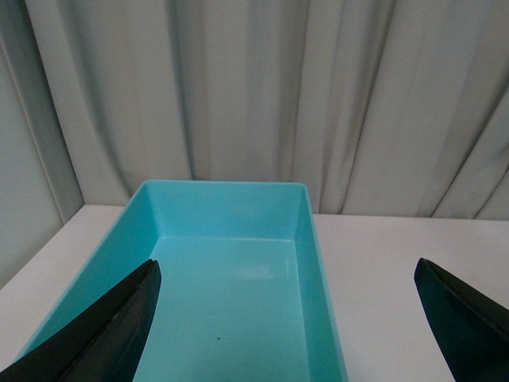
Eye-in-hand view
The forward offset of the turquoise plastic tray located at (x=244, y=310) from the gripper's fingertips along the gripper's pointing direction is 192 millimetres.
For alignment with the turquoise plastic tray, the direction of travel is left.
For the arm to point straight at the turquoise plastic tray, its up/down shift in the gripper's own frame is 251 millimetres down.
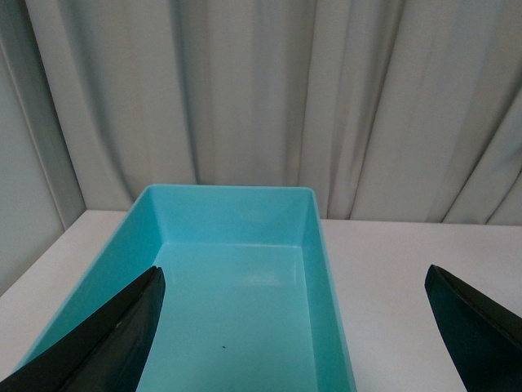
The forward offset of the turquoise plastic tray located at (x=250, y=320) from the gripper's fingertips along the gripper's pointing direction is 189 millimetres.
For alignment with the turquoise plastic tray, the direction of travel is left.
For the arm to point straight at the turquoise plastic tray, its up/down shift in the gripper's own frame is 250 millimetres down.
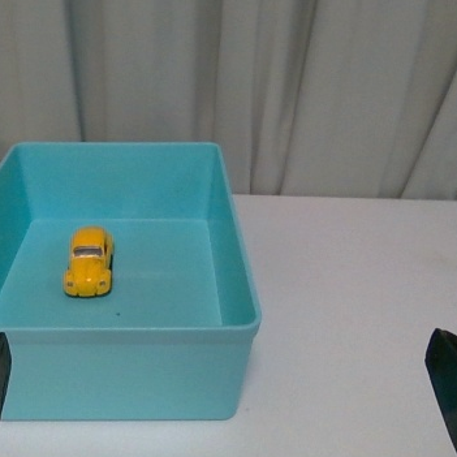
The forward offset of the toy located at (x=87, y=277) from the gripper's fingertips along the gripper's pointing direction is 329 millimetres.
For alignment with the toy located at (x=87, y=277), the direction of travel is left.
